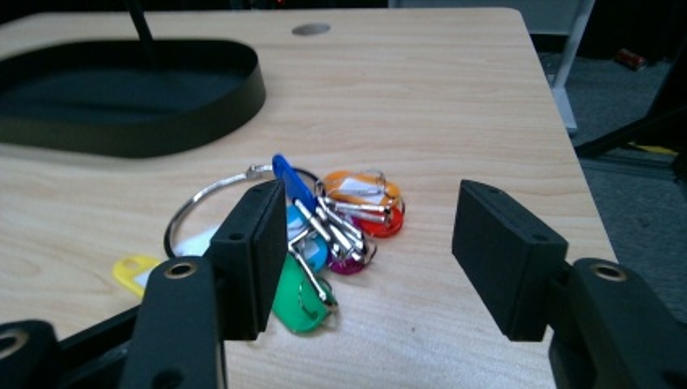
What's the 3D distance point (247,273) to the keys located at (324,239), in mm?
93 millimetres

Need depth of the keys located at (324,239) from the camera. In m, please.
0.163 metres

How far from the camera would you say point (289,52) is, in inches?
15.2 inches

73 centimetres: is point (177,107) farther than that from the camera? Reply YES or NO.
NO

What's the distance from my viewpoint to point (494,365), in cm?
13.1 centimetres

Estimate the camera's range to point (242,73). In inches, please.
13.5 inches

